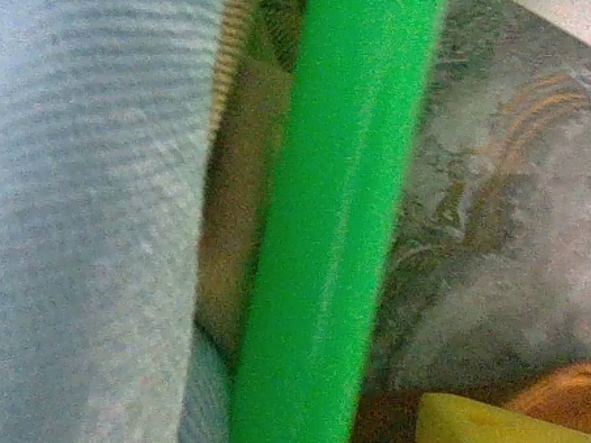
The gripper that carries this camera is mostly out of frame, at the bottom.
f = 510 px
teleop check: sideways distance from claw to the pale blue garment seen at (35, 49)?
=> 2.4 cm left
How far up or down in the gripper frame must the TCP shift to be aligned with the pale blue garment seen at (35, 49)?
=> 6.7 cm up
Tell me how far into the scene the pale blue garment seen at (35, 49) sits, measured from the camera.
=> 4.8 cm
